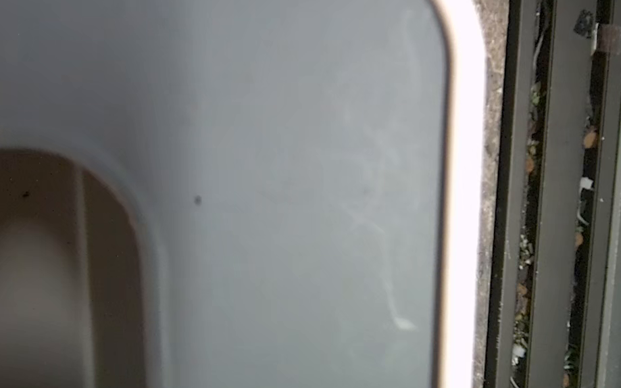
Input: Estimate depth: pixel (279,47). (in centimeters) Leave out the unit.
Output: 6.2
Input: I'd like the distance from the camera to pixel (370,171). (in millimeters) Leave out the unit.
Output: 64
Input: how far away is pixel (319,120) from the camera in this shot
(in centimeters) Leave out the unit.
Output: 6.3
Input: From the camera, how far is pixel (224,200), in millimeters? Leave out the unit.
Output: 63
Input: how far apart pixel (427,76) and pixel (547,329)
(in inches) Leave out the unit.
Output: 9.2
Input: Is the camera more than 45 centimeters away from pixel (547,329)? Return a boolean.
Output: False
